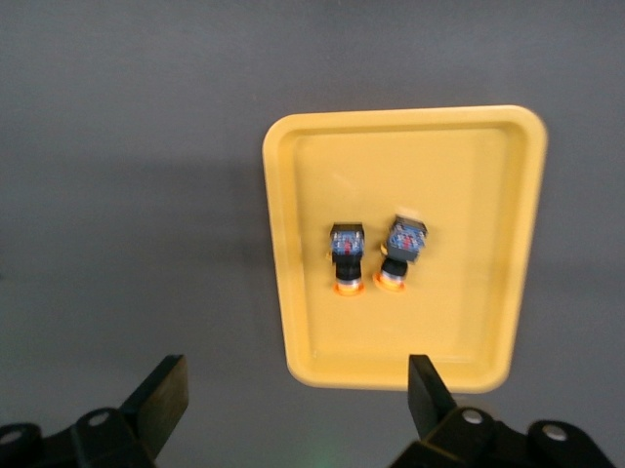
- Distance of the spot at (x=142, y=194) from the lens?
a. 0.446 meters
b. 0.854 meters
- a. 0.446 meters
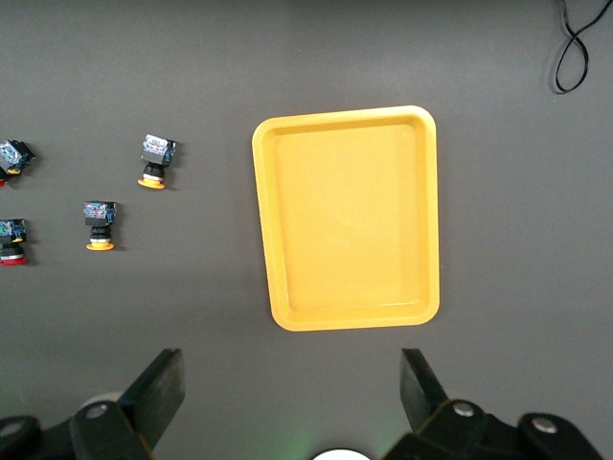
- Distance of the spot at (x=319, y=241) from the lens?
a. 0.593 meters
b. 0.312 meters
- a. 0.593 meters
